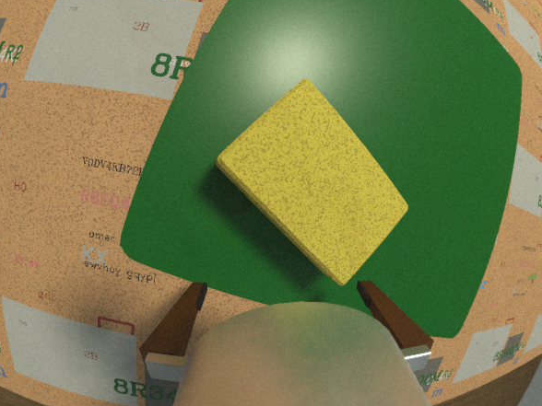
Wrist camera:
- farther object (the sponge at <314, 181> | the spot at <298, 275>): The spot at <298, 275>.
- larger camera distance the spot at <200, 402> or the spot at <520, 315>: The spot at <520, 315>.
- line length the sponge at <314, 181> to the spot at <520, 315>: 41.6cm.
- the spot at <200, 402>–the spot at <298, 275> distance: 14.2cm.
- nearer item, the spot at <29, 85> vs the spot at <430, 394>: The spot at <29, 85>.
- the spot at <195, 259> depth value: 17.1cm.
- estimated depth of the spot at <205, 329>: 17.8cm.
